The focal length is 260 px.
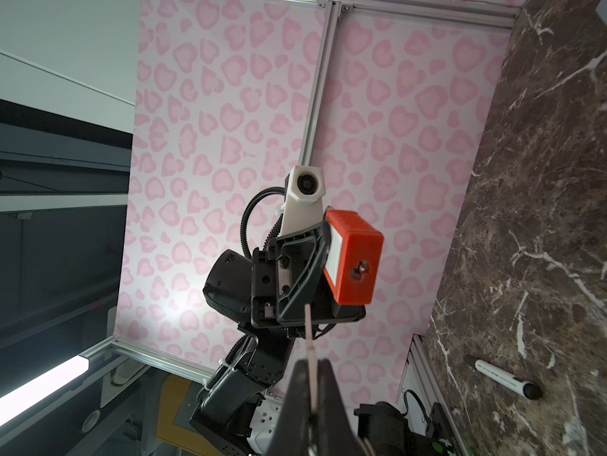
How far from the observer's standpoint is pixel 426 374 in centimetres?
55.9

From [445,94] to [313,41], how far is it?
1.161 ft

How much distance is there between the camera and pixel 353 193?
684mm

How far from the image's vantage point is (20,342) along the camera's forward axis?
6.556 feet

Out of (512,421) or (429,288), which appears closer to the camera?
(512,421)

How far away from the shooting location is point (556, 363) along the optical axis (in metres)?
0.256

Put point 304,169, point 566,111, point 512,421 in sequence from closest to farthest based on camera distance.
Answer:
point 304,169, point 512,421, point 566,111

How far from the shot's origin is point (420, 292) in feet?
2.216

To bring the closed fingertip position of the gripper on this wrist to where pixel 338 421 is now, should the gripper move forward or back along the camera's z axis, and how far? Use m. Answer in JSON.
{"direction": "back", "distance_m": 0.030}

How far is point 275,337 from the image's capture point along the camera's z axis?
1.026ft

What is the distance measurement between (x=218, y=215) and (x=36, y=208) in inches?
66.02

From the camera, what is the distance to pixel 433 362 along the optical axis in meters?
0.535

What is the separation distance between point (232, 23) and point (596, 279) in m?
0.861

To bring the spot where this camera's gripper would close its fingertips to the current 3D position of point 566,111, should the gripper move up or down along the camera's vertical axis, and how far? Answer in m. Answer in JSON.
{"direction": "up", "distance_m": 0.191}

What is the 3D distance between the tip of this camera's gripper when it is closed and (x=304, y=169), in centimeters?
19.3

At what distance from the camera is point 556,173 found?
311 mm

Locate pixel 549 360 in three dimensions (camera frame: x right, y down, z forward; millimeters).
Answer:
(265, 133, 265)

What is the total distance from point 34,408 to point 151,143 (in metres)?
0.682

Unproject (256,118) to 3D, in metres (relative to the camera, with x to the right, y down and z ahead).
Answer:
(-0.128, -0.283, 0.712)

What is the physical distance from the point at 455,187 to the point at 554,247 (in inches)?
14.51

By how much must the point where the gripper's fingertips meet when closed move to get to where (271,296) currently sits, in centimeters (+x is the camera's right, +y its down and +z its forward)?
(-2.9, 0.4, 12.4)

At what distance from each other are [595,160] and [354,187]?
1.492 ft

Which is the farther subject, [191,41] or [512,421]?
[191,41]

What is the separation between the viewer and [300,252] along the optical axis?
0.208m

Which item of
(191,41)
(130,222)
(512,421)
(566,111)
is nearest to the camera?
(512,421)

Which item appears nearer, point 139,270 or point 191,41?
point 191,41

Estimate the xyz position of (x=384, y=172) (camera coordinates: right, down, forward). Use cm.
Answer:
(21.2, -13.6, 66.2)
